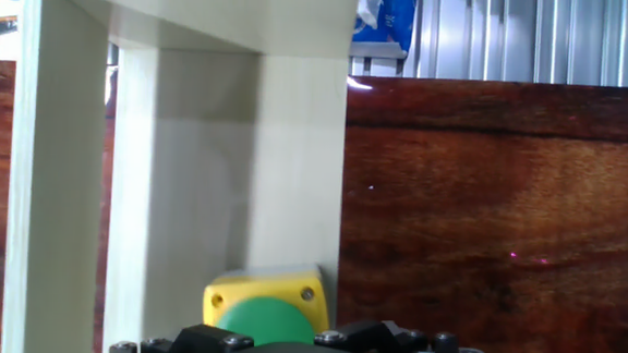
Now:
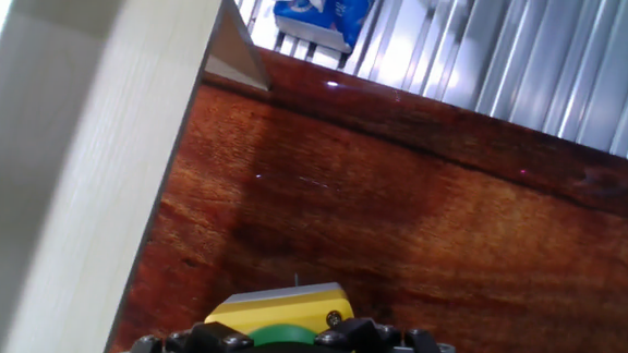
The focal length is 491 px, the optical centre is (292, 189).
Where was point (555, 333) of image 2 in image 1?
out of view
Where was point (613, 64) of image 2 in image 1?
out of view
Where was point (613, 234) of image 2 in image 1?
out of view
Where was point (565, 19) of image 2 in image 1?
out of view
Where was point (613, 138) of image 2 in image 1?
out of view
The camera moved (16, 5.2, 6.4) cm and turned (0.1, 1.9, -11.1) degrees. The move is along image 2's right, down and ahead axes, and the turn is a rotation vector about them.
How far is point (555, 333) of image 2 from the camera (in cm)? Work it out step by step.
Match in image 1: out of view, so can't triangulate
Depth by eye ~ 53.3 cm
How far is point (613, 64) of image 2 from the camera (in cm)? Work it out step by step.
Match in image 1: out of view, so can't triangulate
Depth by eye ~ 53.9 cm
